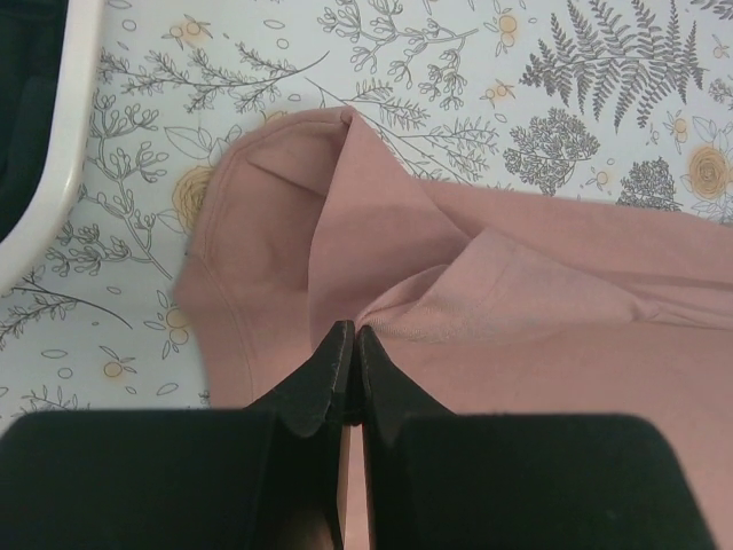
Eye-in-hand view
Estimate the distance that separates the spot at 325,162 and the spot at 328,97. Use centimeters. Looks like 4.8 centimetres.
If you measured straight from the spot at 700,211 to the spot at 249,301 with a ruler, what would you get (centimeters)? Looks like 33.6 centimetres.
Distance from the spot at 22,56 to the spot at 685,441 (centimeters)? Somewhere around 46.3 centimetres.
